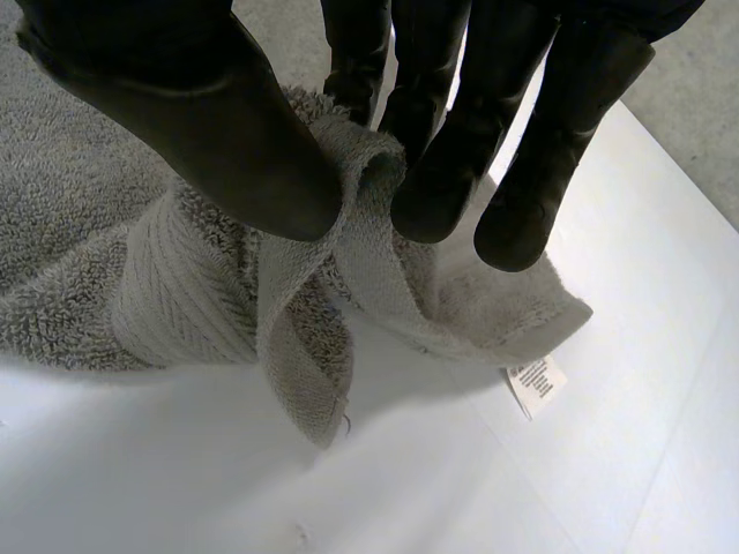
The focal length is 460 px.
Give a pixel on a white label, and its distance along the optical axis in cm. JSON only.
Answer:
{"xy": [537, 386], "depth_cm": 25.7}

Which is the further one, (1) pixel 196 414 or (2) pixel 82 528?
(1) pixel 196 414

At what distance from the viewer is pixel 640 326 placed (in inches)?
13.27

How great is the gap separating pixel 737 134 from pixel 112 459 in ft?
2.281

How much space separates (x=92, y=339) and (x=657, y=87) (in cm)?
68.0

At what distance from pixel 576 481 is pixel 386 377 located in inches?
4.82

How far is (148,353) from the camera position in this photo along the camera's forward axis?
163 millimetres

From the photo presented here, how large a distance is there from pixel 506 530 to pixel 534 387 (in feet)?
0.258

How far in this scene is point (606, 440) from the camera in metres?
0.264

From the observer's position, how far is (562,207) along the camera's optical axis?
14.54 inches

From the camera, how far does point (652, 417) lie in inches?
11.60

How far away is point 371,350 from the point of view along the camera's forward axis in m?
0.217

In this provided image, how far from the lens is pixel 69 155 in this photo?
181mm

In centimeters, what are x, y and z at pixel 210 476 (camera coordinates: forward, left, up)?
(16.1, 5.5, -7.2)

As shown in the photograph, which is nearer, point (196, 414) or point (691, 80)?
point (196, 414)

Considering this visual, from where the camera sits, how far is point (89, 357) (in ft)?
0.512

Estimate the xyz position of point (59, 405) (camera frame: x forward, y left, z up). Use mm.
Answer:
(150, 102, -44)
